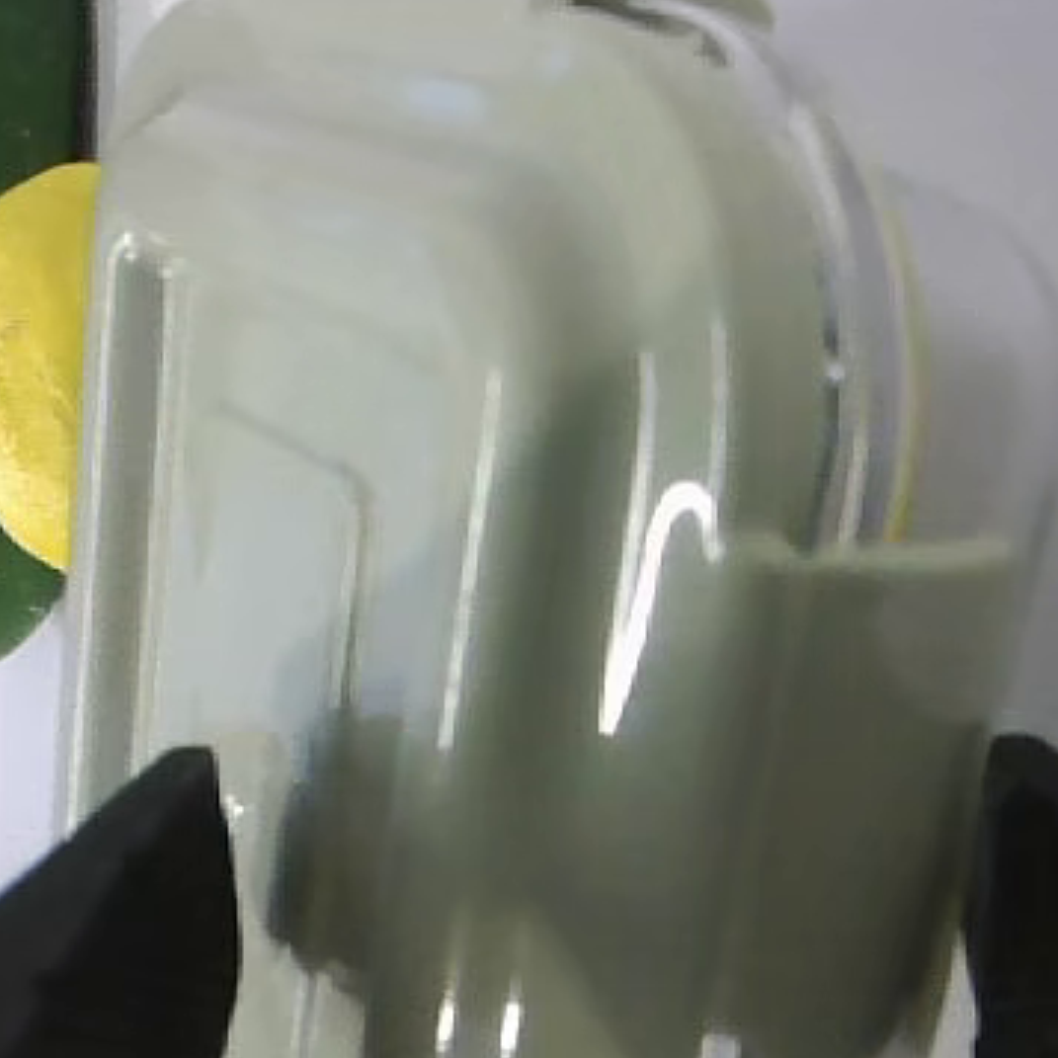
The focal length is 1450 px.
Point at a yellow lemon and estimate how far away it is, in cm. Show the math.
Position in the image: (22, 265)
Edges: (0, 524), (26, 182)
Size in pixels = √((26 - 0)² + (524 - 182)²) = 343 px
Physical size ≈ 5.5 cm
Depth = focal length × physical size / size in pixels = 1450 × 5.5 / 343 = 23.3 cm
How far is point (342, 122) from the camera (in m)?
0.109
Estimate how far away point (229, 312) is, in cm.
12.3
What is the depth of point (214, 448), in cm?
12.9
